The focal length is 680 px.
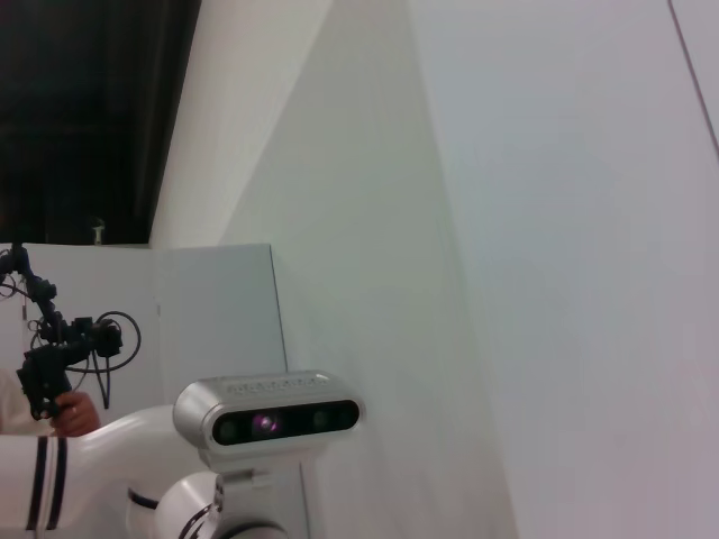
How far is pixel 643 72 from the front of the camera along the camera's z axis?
0.663m

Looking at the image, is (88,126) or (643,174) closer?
(643,174)

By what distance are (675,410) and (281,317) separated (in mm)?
1959

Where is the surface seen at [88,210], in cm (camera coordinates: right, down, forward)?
(-284.9, -62.2, 701.0)

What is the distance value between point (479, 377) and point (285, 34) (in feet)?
5.341

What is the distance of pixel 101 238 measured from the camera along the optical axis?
7.302 m

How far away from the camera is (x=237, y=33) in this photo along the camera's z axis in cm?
309.2

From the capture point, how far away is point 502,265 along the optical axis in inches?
35.54

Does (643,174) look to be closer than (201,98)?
Yes

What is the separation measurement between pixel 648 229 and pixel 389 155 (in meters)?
0.981

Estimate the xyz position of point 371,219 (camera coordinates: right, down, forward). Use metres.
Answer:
(0.011, -0.129, 1.691)

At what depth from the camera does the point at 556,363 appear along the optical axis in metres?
0.806

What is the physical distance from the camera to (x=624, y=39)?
0.684m

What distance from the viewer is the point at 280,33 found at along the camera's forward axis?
8.041 feet

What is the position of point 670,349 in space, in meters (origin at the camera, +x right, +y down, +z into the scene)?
(0.286, 0.074, 0.647)

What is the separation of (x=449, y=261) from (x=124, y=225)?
657.1 cm

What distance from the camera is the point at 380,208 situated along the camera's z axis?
163.9 cm

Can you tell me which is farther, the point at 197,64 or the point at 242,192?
the point at 197,64

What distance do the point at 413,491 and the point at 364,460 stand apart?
284 mm

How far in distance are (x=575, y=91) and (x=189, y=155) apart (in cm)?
393.0

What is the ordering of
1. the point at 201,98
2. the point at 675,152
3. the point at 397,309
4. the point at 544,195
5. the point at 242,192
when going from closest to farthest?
the point at 675,152
the point at 544,195
the point at 397,309
the point at 242,192
the point at 201,98

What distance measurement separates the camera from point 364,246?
173.0cm

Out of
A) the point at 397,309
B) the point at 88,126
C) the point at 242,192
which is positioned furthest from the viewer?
the point at 88,126
